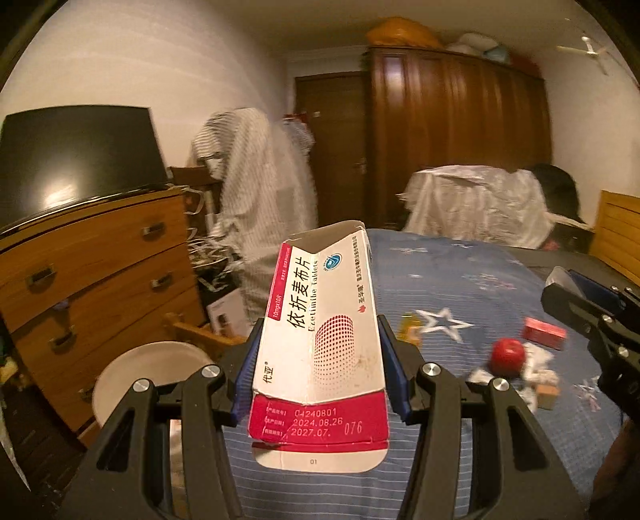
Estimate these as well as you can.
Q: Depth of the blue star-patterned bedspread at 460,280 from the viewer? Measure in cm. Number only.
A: 73.6
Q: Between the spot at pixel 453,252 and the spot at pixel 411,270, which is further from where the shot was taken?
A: spot at pixel 453,252
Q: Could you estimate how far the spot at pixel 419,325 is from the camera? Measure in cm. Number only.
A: 44.4
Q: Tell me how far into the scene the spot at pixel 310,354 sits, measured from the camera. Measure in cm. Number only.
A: 9.9
